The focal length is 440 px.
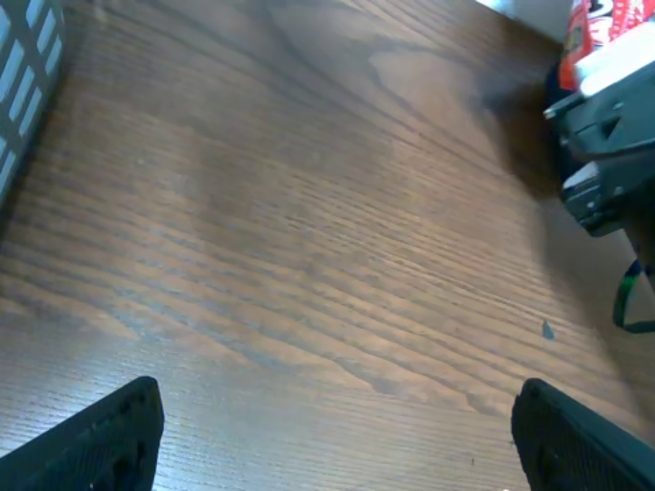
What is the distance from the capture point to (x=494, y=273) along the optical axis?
1.192 ft

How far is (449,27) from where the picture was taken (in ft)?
1.263

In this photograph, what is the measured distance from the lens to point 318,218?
32.3 cm

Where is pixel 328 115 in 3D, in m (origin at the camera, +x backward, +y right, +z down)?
(-0.337, 0.001, -0.099)

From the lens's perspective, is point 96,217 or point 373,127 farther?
point 373,127

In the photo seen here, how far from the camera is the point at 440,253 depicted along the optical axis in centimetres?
35.0

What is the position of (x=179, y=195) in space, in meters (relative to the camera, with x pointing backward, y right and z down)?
(-0.295, -0.098, -0.033)

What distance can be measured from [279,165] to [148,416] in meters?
0.242

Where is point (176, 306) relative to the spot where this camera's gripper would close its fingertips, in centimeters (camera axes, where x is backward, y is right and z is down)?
(-18.9, -9.7, 0.5)

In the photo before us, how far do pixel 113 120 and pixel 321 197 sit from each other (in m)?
0.147

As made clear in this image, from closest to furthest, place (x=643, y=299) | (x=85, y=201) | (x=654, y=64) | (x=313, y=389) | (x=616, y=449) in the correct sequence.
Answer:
(x=616, y=449) < (x=654, y=64) < (x=85, y=201) < (x=313, y=389) < (x=643, y=299)

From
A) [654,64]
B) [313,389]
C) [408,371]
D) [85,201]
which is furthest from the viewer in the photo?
[408,371]

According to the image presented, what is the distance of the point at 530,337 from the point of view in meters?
0.366

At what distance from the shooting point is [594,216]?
0.932 ft

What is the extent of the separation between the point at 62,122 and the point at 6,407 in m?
0.172

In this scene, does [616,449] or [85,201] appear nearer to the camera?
[616,449]

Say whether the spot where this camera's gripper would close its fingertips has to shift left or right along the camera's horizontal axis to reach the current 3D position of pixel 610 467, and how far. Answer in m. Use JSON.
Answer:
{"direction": "right", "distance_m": 0.040}

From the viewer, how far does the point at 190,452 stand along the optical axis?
0.275 meters

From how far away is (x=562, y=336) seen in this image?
14.82 inches

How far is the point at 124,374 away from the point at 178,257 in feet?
0.256

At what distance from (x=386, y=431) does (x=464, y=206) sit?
186 mm

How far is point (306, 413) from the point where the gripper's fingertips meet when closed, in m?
0.221

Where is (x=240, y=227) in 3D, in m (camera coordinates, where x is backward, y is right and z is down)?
(-0.305, -0.059, -0.013)

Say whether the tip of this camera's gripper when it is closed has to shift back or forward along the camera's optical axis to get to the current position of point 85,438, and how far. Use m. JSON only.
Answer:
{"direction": "back", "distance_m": 0.024}

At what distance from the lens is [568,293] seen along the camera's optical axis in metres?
0.385

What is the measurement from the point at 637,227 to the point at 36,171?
0.366 m

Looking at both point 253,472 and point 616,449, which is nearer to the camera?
point 616,449
